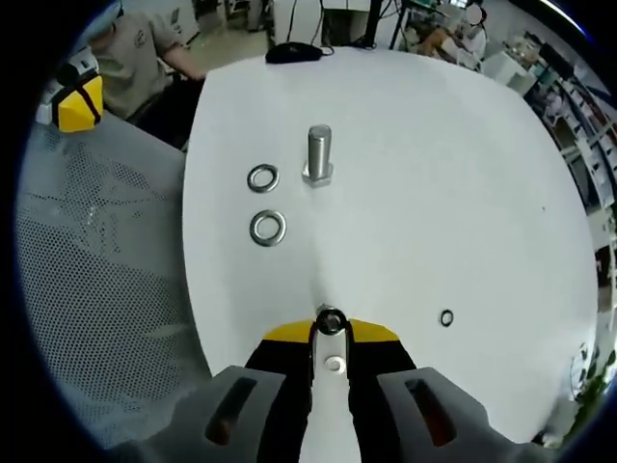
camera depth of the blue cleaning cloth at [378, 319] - No blue cleaning cloth in this image.
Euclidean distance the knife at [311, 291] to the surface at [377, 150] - Not in this picture.
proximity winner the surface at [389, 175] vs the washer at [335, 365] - The washer at [335, 365].
